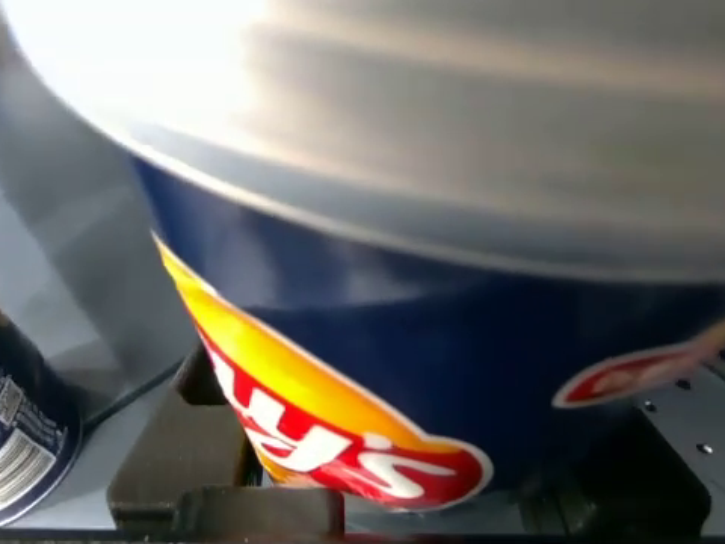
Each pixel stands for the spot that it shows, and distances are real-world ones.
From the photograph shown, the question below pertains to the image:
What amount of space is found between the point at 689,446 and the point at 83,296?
291mm

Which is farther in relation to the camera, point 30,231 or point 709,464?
point 30,231

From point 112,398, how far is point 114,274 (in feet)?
0.24

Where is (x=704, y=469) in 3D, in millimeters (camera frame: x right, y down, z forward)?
(140, 81, 206)

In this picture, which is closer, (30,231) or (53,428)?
(53,428)

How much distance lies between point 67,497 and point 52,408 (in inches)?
1.56

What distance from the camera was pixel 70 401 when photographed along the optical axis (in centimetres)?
20.7

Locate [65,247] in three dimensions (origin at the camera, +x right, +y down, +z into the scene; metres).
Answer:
(-0.169, -0.014, 0.273)

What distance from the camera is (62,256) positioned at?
0.881ft

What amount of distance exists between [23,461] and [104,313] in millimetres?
92

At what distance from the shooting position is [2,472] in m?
0.16

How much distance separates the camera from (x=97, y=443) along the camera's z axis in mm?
209

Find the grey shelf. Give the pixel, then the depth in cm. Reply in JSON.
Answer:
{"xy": [89, 197], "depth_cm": 29.9}

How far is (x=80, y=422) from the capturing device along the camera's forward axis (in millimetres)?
212

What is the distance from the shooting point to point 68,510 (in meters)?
0.19

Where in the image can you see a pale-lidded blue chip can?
[467, 318]

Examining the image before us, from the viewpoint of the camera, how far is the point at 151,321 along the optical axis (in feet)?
0.82

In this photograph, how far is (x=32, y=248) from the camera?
10.60 inches
